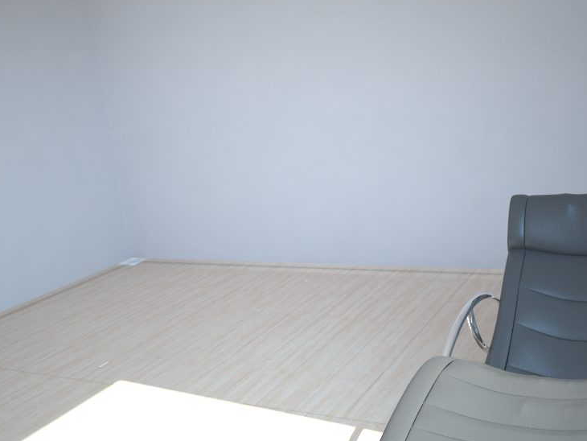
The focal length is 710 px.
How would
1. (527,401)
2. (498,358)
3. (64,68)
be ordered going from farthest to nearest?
1. (64,68)
2. (498,358)
3. (527,401)

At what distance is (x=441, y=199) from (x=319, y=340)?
1.59 m

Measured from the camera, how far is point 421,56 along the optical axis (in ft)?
16.9

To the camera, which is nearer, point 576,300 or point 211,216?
point 576,300

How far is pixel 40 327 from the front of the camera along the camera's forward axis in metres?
5.39

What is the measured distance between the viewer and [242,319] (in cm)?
500

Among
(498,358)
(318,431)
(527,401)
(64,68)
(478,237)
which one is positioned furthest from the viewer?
(64,68)

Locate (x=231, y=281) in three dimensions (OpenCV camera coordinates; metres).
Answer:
(-0.51, 0.50, 5.96)

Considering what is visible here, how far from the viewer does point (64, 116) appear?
6.31m

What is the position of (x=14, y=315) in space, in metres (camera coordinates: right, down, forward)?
(-2.22, 0.76, 5.75)

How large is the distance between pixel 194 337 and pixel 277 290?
0.99m

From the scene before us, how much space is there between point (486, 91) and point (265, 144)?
1.90 meters

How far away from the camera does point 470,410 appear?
1953 mm

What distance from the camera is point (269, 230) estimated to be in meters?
6.18

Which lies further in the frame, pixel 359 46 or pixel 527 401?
pixel 359 46

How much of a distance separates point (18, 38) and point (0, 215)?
146 cm

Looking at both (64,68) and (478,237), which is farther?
(64,68)

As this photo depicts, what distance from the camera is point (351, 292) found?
17.3 ft

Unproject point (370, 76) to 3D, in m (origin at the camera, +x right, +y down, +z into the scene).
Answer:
(0.58, -1.10, 5.39)

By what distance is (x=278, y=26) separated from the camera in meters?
5.68

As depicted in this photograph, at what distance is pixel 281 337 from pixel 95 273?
271 cm

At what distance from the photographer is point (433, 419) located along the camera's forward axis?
1.90 meters

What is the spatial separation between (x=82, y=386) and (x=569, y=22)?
382 cm
